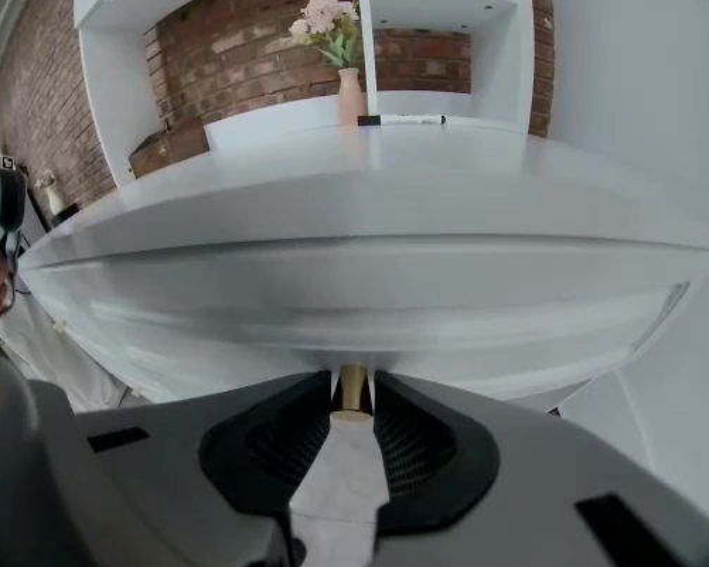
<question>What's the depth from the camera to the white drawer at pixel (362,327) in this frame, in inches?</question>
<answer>Maybe 3.8 in.</answer>
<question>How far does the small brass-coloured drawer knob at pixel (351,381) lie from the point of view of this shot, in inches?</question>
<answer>The small brass-coloured drawer knob at pixel (351,381) sits about 4.2 in away.</answer>
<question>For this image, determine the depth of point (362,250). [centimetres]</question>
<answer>Looks like 7.4 cm.</answer>
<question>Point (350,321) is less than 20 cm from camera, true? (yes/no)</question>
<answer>yes</answer>
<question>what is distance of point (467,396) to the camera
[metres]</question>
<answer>The camera is 0.075 m from point (467,396).</answer>
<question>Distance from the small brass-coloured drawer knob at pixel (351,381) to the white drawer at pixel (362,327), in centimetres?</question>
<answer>roughly 3.2 cm</answer>
